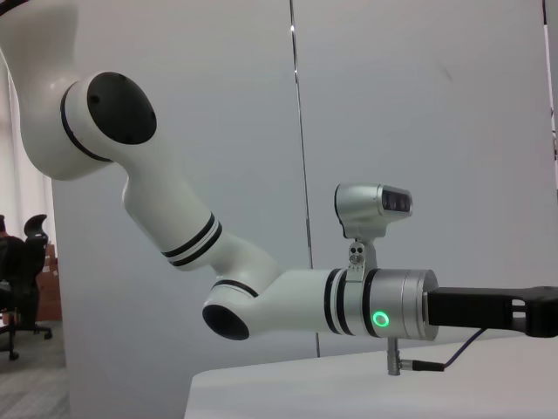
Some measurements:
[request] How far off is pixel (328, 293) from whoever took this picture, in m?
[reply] 0.488m
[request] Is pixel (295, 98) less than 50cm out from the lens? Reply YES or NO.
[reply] NO
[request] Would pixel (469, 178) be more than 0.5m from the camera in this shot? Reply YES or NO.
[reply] YES
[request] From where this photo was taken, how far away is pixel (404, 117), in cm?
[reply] 83.1cm
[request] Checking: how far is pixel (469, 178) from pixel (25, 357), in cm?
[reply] 335.9cm
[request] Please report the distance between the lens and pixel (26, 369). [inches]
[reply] 123.1in
